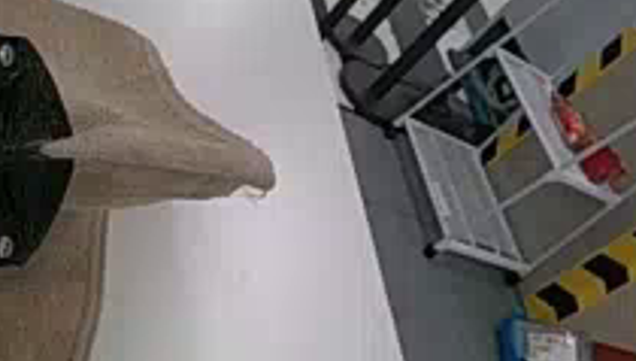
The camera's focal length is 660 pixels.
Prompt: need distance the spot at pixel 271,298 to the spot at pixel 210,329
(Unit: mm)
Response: 56

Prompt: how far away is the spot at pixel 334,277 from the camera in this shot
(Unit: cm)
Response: 48.7

